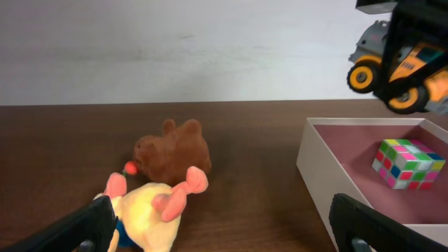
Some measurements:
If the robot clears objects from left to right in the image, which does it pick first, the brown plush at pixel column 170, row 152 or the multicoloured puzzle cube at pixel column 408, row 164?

the brown plush

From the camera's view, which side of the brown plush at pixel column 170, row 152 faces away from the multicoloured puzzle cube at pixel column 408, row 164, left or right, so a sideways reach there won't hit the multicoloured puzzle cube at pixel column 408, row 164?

left

